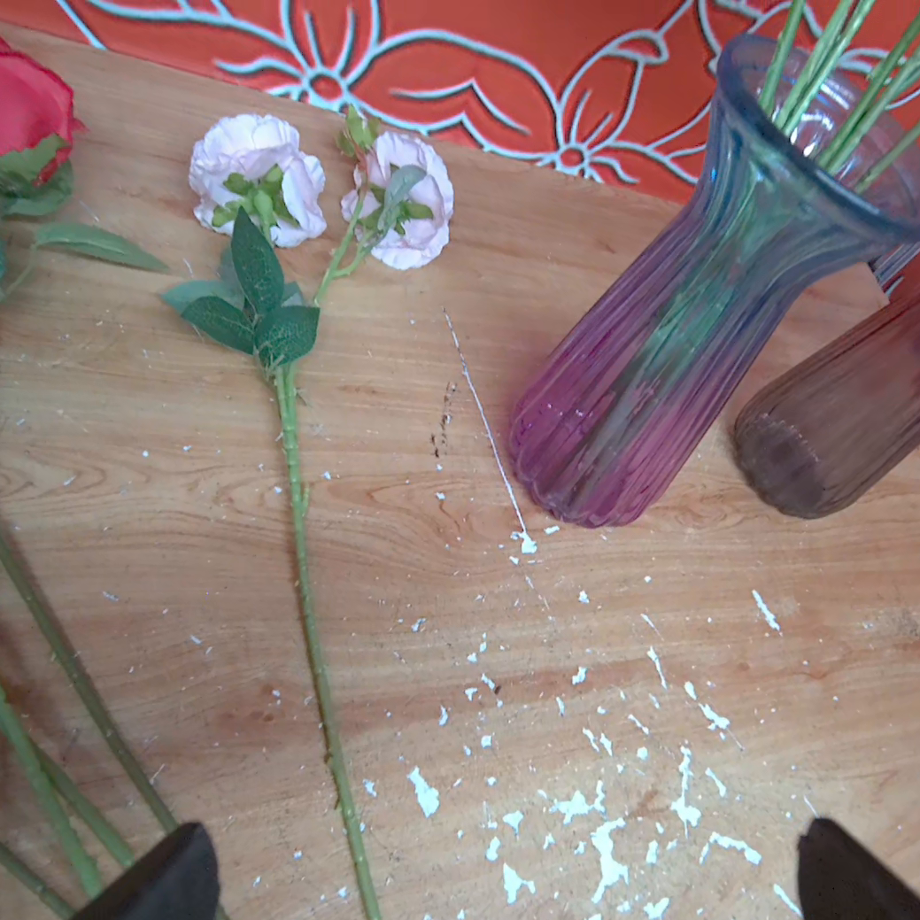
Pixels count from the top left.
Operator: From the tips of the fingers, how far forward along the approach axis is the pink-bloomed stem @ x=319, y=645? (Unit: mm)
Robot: roughly 165 mm
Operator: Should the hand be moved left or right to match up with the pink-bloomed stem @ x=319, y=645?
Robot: left
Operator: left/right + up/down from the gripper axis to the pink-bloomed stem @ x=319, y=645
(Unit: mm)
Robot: 86 mm left; 92 mm down
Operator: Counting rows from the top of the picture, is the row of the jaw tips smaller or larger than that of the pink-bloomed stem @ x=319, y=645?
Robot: larger
